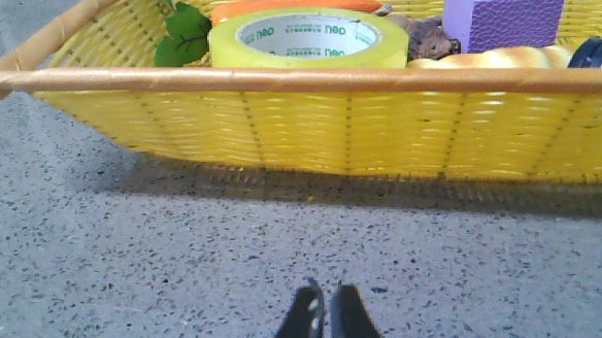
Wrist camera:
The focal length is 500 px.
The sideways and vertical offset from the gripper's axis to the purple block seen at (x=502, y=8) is 11.5 cm right and 6.2 cm up.
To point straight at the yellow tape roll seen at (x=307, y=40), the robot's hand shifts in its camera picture up.
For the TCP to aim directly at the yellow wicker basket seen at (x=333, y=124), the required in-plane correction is 0.4 cm right and 1.8 cm up.
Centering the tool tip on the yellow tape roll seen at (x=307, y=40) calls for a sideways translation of 0.9 cm left.
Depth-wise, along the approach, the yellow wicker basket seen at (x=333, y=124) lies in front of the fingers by 11.7 cm.
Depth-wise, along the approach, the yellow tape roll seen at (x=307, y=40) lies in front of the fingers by 23.2 cm.
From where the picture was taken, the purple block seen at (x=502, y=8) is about 32.2 cm away.
